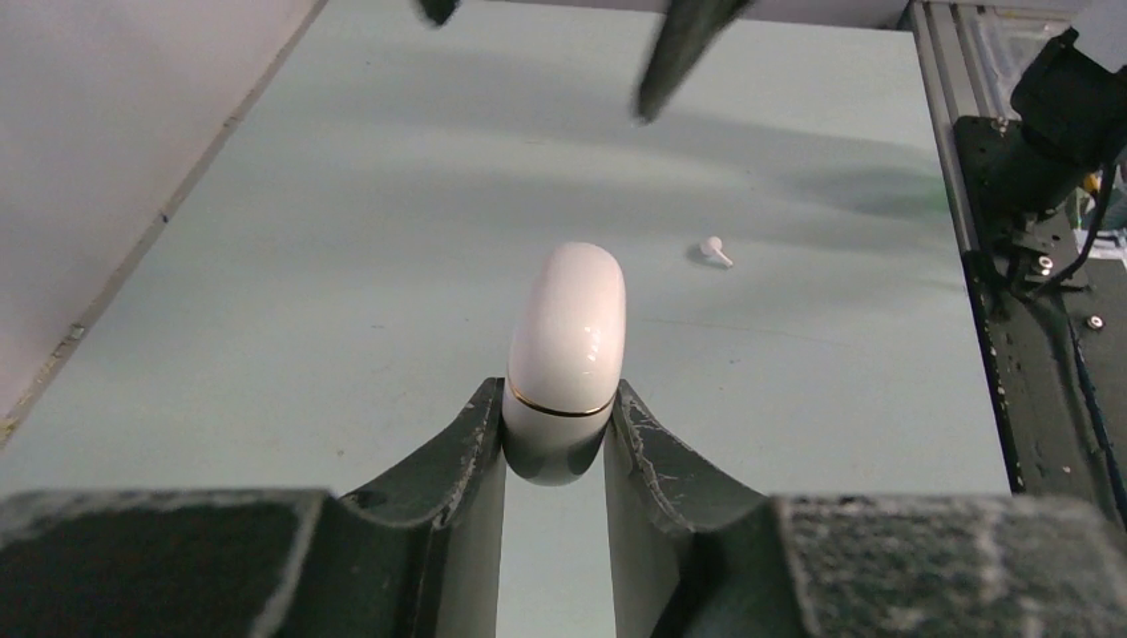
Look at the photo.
Operator: Do you know how wide the earbud @ <569, 335> is? In centimetres, please.
Robot: 2.2 centimetres
Operator: How long do you think the earbud @ <569, 335> is? In centimetres, please.
Robot: 5.2 centimetres
